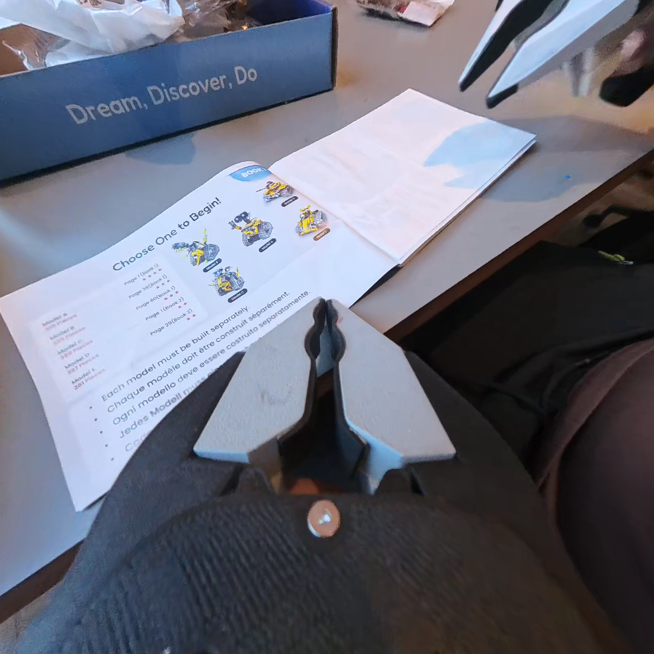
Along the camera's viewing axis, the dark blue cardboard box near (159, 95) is 8.7 inches out.
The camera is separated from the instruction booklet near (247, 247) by 6.8 inches.
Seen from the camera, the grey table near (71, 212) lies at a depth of 7.7 inches.
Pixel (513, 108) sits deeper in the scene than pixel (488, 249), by 3.5 inches.
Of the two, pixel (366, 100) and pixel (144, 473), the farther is pixel (366, 100).
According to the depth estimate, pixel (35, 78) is 7.1 inches from the camera.
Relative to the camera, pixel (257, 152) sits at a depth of 9.1 inches.
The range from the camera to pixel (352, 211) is 7.6 inches.
